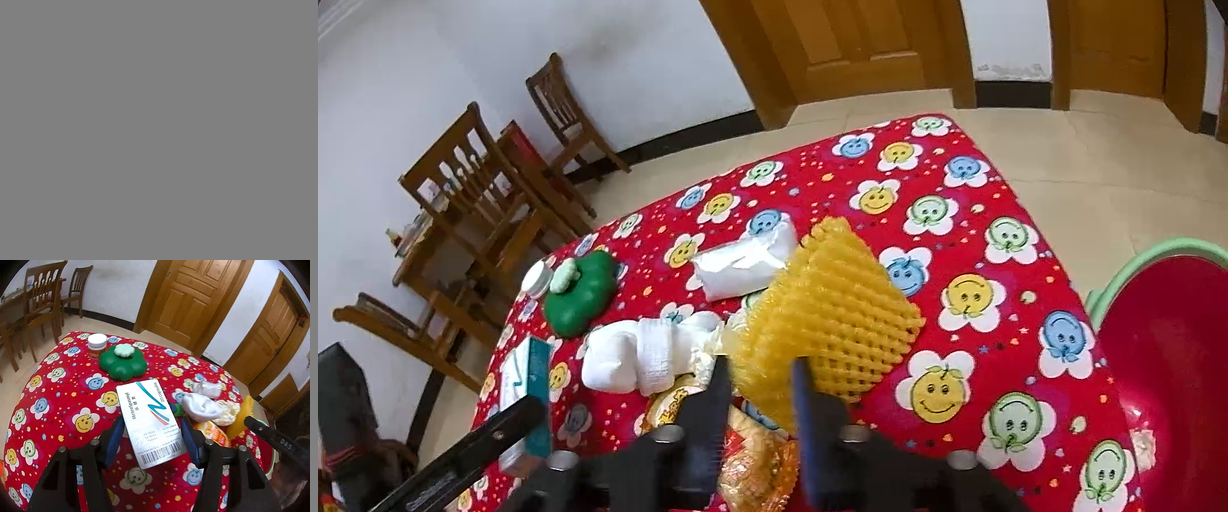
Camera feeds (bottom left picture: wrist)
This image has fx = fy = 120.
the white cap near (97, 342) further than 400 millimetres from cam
No.
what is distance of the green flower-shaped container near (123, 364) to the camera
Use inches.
Approx. 8.0 inches.
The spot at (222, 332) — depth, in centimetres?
Approx. 114.5 centimetres.
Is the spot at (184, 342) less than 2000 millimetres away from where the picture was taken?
Yes.
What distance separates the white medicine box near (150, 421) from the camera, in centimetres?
Approx. 10.9 centimetres.
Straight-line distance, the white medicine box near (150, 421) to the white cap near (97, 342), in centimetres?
Approx. 18.0 centimetres.
